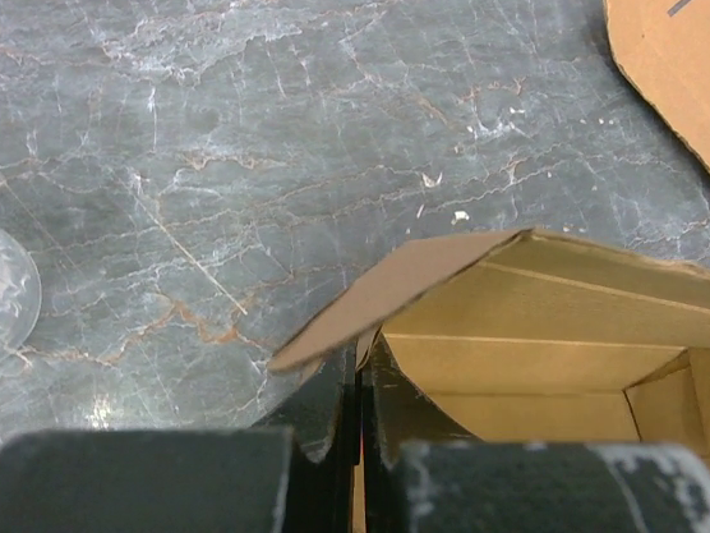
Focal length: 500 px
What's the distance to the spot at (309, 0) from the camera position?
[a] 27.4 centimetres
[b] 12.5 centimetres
[a]
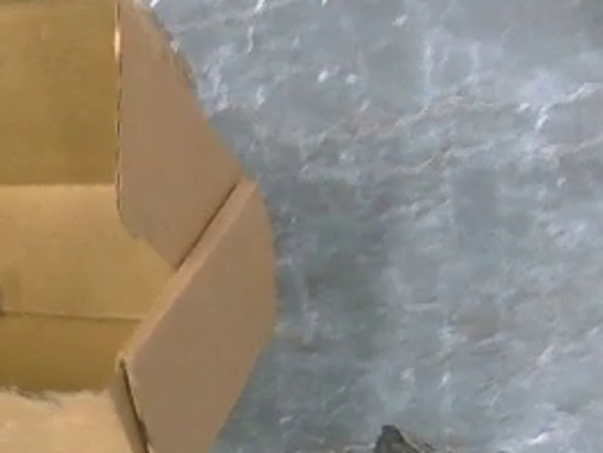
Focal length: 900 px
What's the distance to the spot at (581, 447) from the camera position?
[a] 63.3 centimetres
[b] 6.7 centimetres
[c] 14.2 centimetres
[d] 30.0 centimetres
[d]
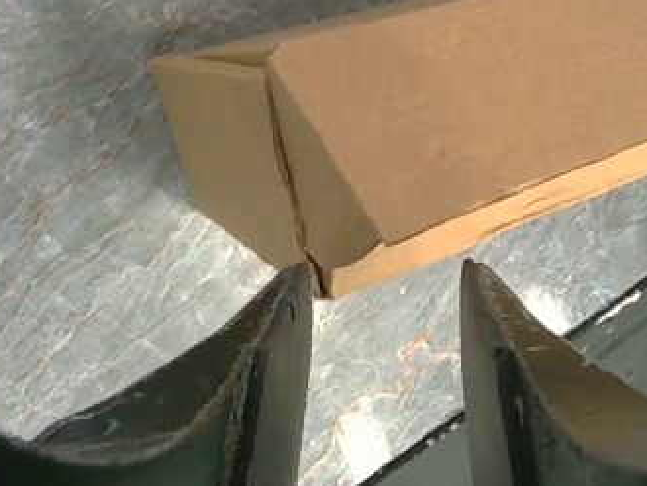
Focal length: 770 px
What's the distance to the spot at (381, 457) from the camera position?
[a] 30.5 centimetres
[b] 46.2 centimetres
[a]
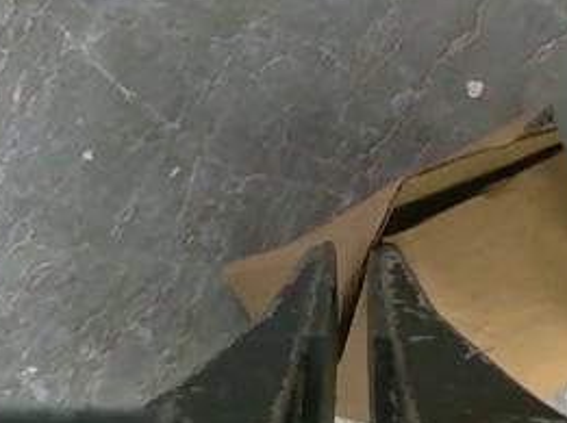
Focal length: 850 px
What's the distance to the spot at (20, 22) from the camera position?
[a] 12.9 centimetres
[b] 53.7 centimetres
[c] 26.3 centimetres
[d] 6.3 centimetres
[c]
